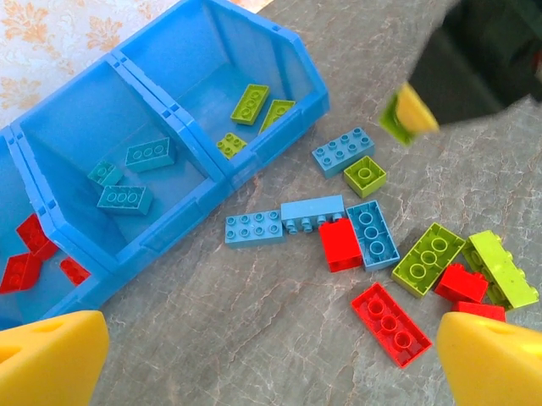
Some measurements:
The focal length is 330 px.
Filling the blank in 'the red studded plastic brick at (x=392, y=327) is to the ___ of the light blue brick at (x=303, y=215)', which word makes it false, right or left?
(A) left
(B) right
Answer: A
Sweeping your gaze up the frame from its lower edge, which would you notice first, the red studded plastic brick at (x=392, y=327) or the light blue brick at (x=303, y=215)?
(A) the light blue brick
(B) the red studded plastic brick
Answer: B
Suppose this photo were printed on window glass so it reads correctly from indoors. Seen from indoors, is the red studded plastic brick at (x=392, y=327) to the left or right of the light blue brick at (x=303, y=215)?
(A) left
(B) right
Answer: B
If your eyes travel up the frame, which of the red studded plastic brick at (x=392, y=327) or the light blue brick at (x=303, y=215) is the final one they meet?
(A) the light blue brick
(B) the red studded plastic brick
Answer: A
